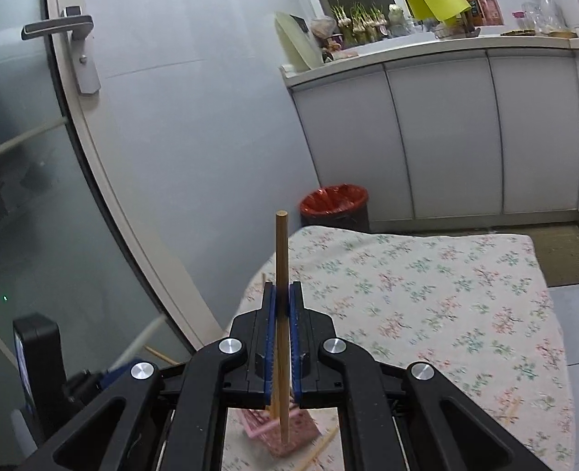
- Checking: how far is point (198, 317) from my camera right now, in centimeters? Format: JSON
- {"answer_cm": 50.2}
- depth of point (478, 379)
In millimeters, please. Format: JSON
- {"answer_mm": 290}
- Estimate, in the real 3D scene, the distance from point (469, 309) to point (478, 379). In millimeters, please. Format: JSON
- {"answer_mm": 138}
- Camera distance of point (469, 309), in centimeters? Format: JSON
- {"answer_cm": 39.7}
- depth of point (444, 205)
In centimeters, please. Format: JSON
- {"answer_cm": 101.6}
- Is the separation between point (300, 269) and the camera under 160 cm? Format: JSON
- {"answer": true}
